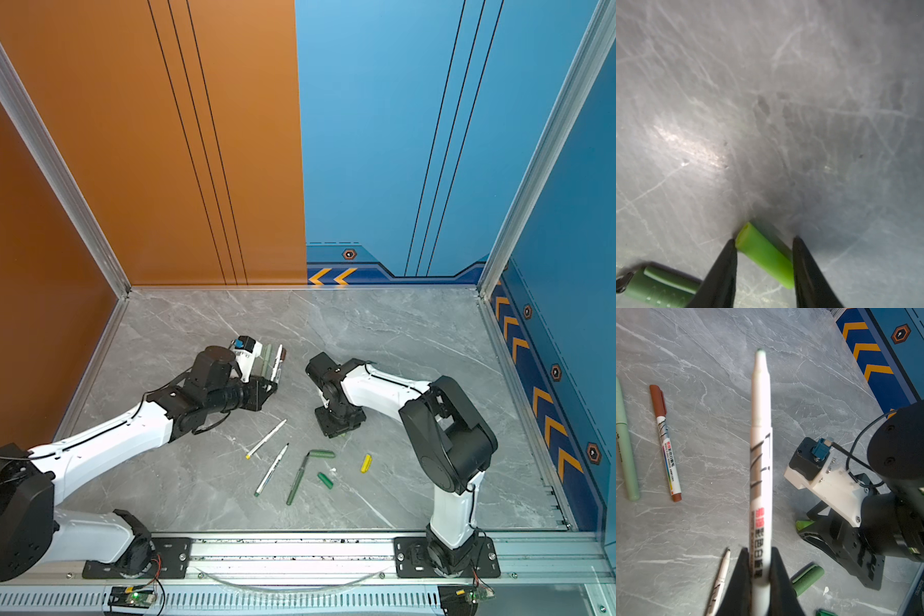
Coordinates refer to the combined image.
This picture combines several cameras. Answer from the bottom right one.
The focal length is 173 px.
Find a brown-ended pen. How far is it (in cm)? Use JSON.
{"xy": [665, 441], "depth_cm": 20.7}
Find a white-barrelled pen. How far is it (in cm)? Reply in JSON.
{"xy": [760, 446], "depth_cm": 7.3}
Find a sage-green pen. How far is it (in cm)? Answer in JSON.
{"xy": [622, 436], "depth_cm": 18.8}
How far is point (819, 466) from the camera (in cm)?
17.7
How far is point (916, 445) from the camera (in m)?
0.104
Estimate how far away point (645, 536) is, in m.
0.180
